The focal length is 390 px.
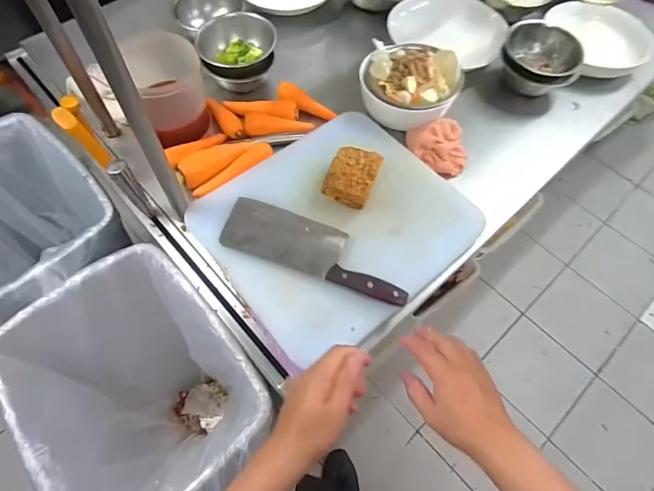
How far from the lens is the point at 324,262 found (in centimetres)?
58.7

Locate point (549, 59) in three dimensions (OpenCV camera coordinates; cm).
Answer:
(45.1, -37.5, 81.1)

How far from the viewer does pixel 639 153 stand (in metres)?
1.822

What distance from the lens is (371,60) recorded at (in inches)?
29.83

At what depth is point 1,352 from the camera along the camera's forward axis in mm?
692

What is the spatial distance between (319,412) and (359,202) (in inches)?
13.90

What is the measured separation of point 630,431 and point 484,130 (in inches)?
44.91

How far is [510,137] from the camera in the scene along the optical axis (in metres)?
0.853

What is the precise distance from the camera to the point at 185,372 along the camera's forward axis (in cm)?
104.8

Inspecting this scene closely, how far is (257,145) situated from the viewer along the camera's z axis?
703mm

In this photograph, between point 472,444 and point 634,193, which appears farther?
point 634,193

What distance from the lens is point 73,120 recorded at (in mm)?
589

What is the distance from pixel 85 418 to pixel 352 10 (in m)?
1.080

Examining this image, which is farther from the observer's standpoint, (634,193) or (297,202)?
(634,193)

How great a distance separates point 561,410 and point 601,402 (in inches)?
5.51

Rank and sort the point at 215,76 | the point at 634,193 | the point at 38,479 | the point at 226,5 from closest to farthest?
the point at 38,479 → the point at 215,76 → the point at 226,5 → the point at 634,193

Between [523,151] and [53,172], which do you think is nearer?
[523,151]

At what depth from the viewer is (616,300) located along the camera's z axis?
145.2 cm

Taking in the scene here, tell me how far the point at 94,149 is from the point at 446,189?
58.0 cm

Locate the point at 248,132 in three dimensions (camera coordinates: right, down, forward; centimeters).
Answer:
(-14.8, -21.0, 72.5)

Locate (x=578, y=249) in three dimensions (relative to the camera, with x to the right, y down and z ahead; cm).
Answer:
(97.0, 1.8, 153.0)

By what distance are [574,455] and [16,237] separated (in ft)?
5.911

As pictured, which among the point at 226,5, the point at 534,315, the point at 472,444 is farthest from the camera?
the point at 534,315
